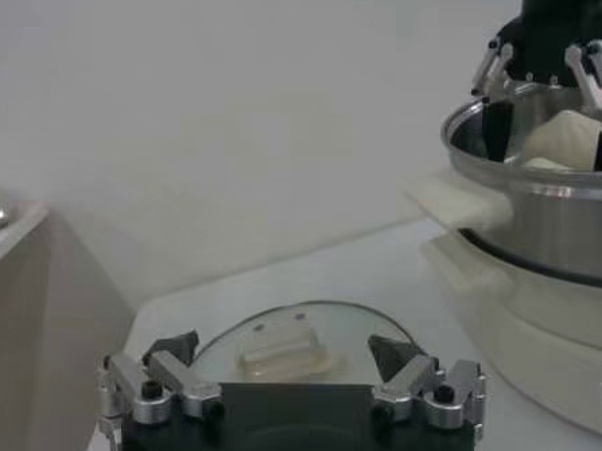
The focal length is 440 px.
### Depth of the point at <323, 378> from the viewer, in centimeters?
It's about 46.6 centimeters away.

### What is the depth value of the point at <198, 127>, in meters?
0.624 meters from the camera.

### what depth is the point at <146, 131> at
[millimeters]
Maybe 617 millimeters.

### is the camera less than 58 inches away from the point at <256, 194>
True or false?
True.

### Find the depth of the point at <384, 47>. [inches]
24.0 inches from the camera.

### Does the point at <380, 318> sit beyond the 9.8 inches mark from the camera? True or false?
True.

